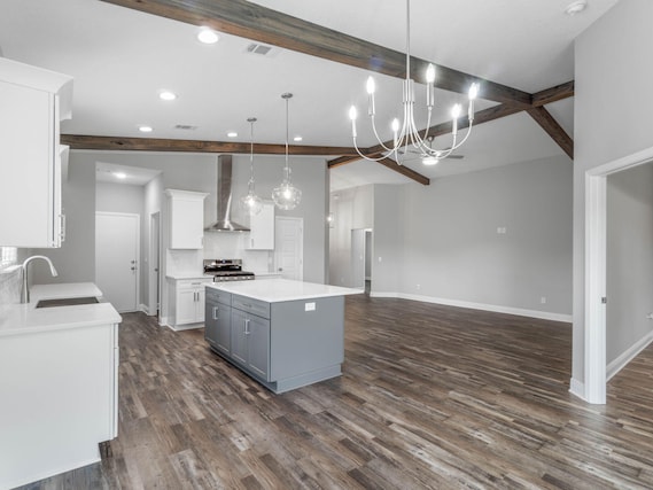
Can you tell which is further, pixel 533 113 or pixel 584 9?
pixel 533 113

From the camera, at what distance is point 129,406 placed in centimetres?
318

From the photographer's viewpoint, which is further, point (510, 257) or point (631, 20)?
point (510, 257)

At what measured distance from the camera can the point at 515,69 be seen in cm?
384

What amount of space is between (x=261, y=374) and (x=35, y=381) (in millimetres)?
1794

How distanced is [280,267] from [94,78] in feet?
15.7

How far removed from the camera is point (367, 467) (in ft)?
7.47

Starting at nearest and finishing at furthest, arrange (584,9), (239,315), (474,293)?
(584,9)
(239,315)
(474,293)

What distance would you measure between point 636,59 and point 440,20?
1427 mm

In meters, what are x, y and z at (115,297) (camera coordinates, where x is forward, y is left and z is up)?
(7.44, 4.19, -1.05)

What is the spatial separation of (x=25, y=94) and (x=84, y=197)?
13.9 ft

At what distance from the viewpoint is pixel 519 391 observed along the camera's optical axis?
3.47 metres

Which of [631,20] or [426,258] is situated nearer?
[631,20]

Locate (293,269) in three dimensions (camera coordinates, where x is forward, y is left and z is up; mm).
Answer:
(7876, 699, -510)

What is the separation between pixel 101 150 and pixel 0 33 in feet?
10.4

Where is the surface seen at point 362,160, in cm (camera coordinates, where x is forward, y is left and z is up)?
(858, -83, 196)

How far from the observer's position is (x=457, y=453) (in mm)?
2426

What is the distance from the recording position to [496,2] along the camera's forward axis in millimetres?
2687

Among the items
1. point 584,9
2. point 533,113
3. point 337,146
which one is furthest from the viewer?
point 337,146

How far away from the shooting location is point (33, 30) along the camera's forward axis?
2769 millimetres

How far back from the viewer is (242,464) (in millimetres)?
2328

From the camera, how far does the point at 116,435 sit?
8.07 feet

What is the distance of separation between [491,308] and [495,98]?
4905 mm
